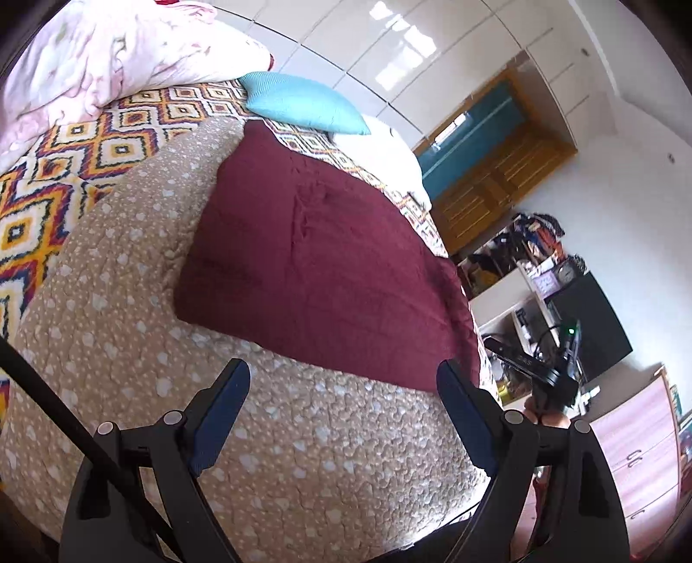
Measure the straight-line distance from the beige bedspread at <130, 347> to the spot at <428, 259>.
~468 mm

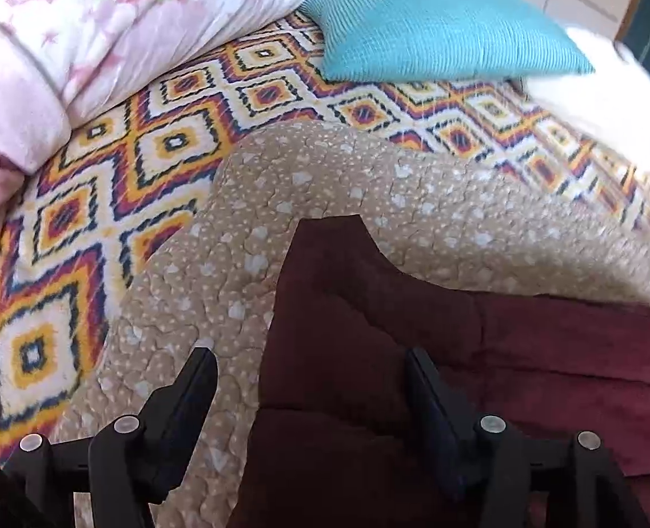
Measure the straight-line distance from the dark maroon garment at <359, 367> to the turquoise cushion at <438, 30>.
~447 mm

